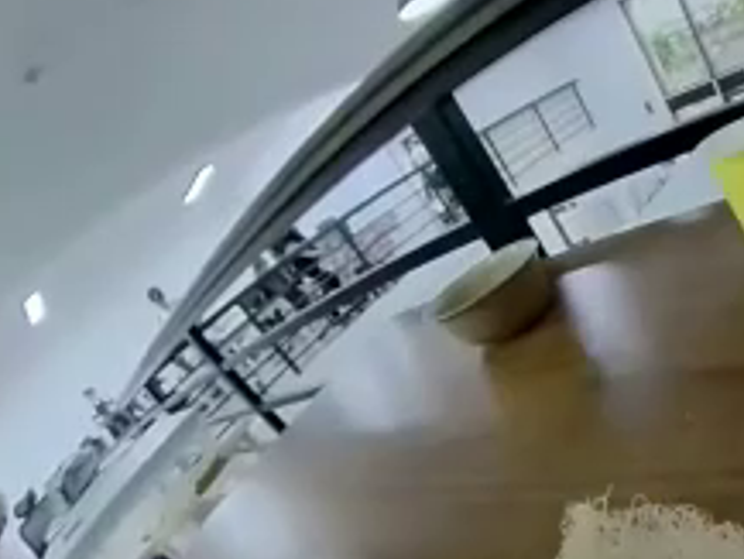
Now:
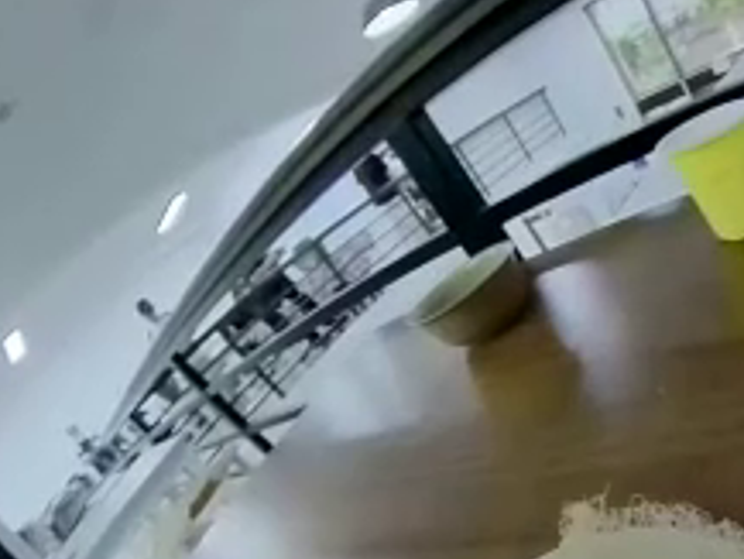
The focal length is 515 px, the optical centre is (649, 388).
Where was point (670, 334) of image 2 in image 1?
[697, 352]
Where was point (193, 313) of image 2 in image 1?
[210, 290]
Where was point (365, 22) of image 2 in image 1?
[400, 4]
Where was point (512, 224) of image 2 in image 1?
[537, 218]
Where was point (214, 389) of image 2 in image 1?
[229, 364]
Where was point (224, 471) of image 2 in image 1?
[234, 448]
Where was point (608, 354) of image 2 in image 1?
[631, 368]
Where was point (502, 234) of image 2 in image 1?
[526, 229]
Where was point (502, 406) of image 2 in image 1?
[519, 415]
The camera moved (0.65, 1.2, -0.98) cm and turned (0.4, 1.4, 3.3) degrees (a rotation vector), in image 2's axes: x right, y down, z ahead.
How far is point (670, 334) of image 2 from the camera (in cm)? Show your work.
Match in image 1: (697, 352)
Lens distortion: small
Without the rotation = (697, 352) rotated by (-0.4, -1.4, -3.3) degrees = (682, 353)
Parallax in y = 353 - 334 = 19 px
Pixels from centre = 353 - 388 = -35 px
Depth = (focal length * move down - pixels from centre * move ahead) / parallax = (515 * 1.2 - (-35) * (-0.98)) / 19 = (618 - 34.3) / 19 = 583.7 / 19 = 30.7 cm
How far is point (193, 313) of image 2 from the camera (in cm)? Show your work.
Match in image 1: (210, 290)
Lens distortion: too large to triangulate
Estimated depth ~ 104.1 cm
